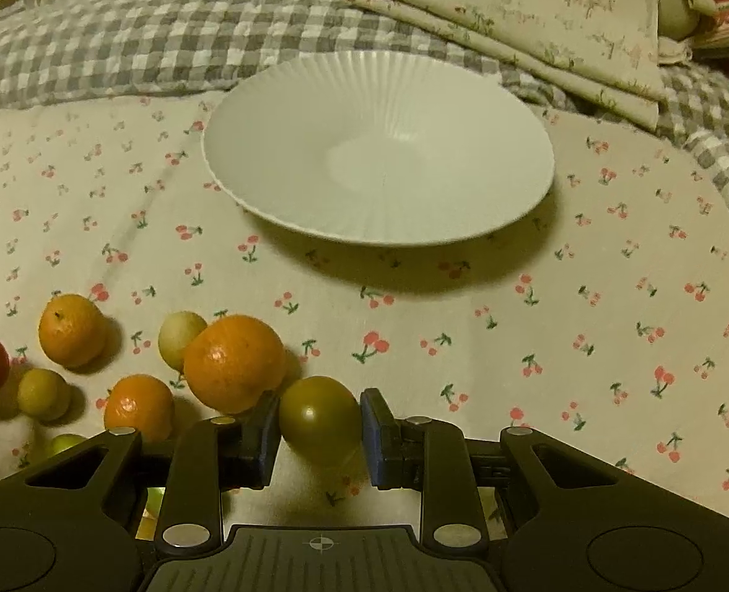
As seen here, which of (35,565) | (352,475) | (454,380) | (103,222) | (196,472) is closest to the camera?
(35,565)

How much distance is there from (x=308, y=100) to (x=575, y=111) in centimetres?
21.8

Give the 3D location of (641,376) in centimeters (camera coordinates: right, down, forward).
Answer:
(14.0, 4.0, 20.0)

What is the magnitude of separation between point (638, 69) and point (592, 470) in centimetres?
39.3

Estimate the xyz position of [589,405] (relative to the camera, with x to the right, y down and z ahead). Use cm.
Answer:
(10.6, 5.1, 19.4)

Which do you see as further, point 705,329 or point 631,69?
point 631,69

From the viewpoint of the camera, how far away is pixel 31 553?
4.3cm

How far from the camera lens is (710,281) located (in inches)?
8.71

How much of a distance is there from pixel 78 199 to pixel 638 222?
1.229ft

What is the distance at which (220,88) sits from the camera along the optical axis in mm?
340

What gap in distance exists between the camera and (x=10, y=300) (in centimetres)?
21.6

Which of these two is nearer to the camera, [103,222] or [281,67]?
[103,222]

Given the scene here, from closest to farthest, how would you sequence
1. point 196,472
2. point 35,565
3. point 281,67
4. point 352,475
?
point 35,565
point 196,472
point 352,475
point 281,67

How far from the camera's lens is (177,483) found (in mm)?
69

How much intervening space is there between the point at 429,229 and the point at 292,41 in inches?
9.06

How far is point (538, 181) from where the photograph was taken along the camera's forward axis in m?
0.238

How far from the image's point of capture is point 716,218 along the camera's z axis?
243 millimetres

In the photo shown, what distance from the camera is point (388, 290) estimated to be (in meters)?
0.232

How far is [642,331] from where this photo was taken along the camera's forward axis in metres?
0.215

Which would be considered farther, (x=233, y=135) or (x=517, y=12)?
(x=517, y=12)

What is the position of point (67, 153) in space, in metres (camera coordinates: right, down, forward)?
(-0.236, -0.115, 0.303)

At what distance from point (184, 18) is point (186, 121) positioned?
0.124 meters

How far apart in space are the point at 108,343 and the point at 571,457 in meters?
0.211
